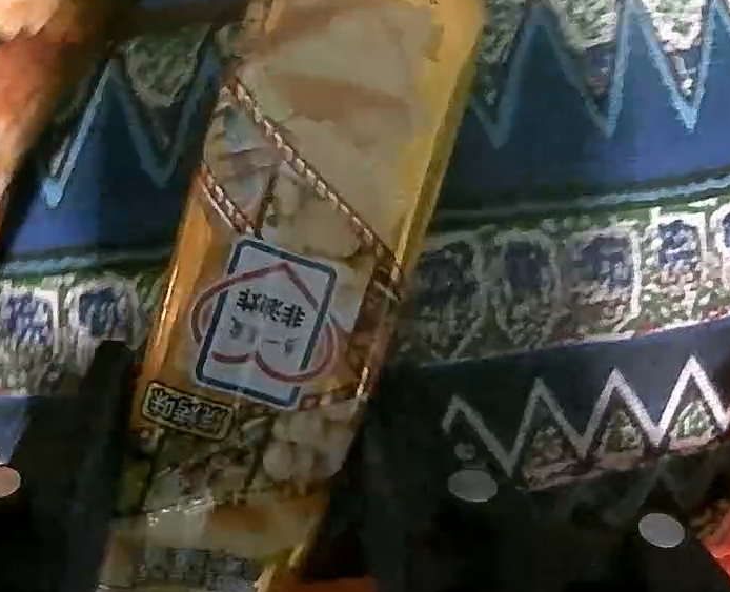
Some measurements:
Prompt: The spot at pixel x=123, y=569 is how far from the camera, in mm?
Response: 95

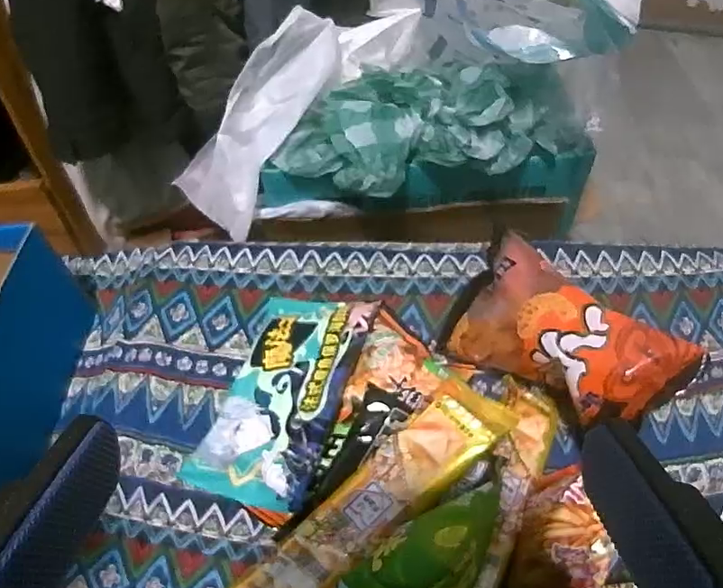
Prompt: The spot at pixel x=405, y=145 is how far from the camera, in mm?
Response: 478

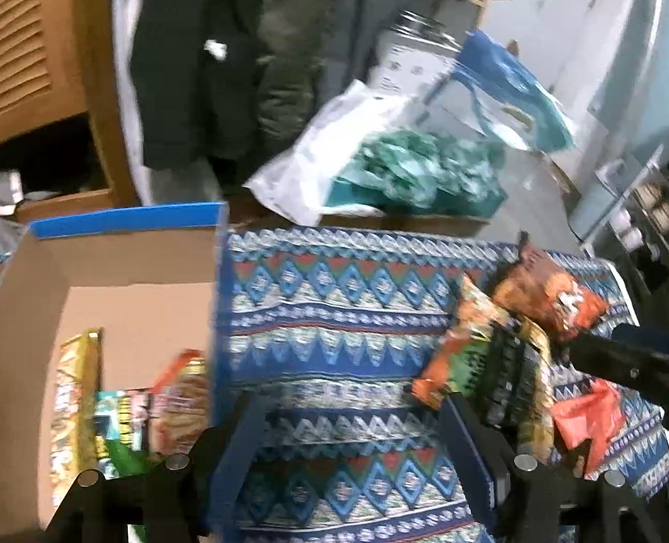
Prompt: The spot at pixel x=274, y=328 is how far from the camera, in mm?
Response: 294

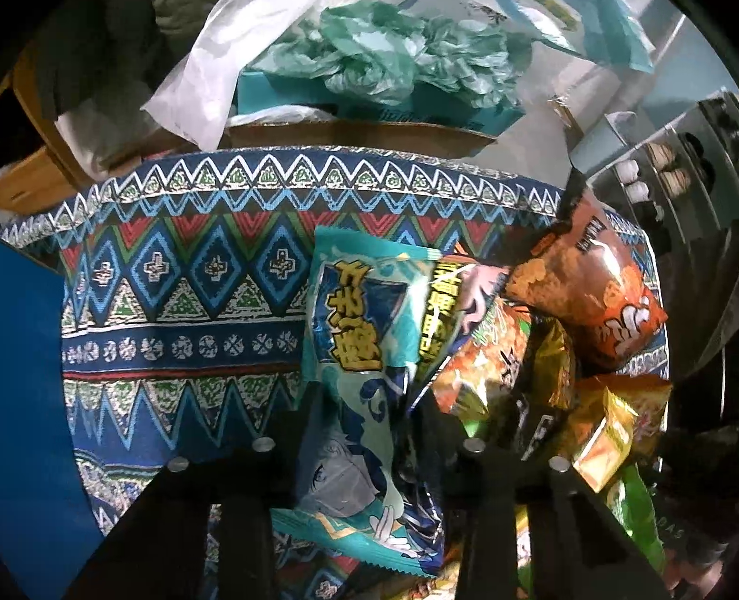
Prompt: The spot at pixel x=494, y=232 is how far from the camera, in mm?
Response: 187

